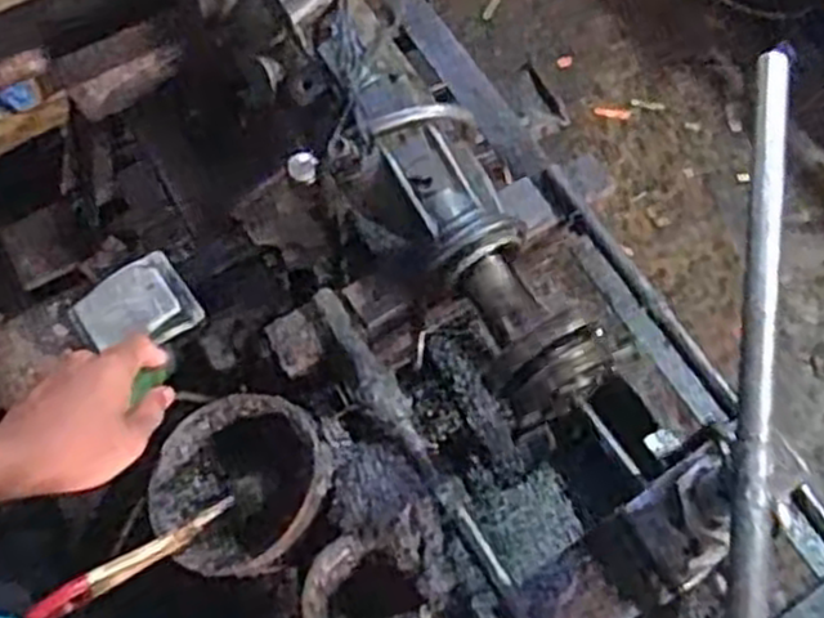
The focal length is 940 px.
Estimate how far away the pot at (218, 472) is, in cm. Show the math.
Endpoints: (147, 486), (331, 486)
Physical span ~ 13.1 cm
Span in the image = 331 - 147 = 184 px
Distance from the camera = focal length * physical span / span in the image = 940 * 13.1 / 184 = 66.9 cm
